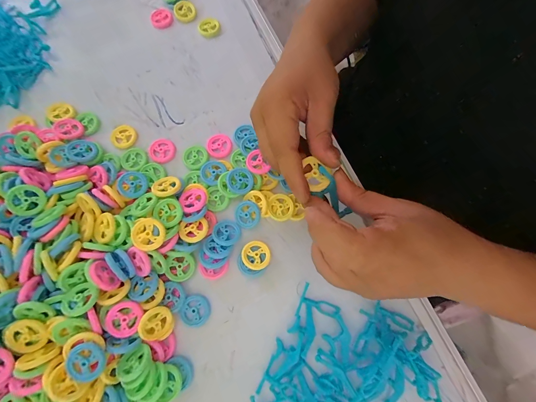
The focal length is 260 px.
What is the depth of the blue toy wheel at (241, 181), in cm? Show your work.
Opposite edges: (225, 180), (254, 180)
Actual size ≈ 3.1 cm
Size in the image = 254 − 225 = 29 px
Distance from the camera = focal length × actual size / size in the image = 260 × 3.1 / 29 = 27.8 cm
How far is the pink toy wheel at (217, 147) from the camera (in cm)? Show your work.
Opposite edges: (206, 146), (232, 146)
Actual size ≈ 3.1 cm
Size in the image = 232 − 206 = 26 px
Distance from the camera = focal length × actual size / size in the image = 260 × 3.1 / 26 = 31.0 cm
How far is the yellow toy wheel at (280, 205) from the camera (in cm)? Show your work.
Opposite edges: (280, 193), (280, 221)
Actual size ≈ 3.1 cm
Size in the image = 221 − 193 = 28 px
Distance from the camera = focal length × actual size / size in the image = 260 × 3.1 / 28 = 28.8 cm
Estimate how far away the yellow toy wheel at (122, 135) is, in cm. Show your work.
Opposite edges: (110, 137), (137, 137)
Actual size ≈ 3.3 cm
Size in the image = 137 − 110 = 27 px
Distance from the camera = focal length × actual size / size in the image = 260 × 3.3 / 27 = 31.8 cm
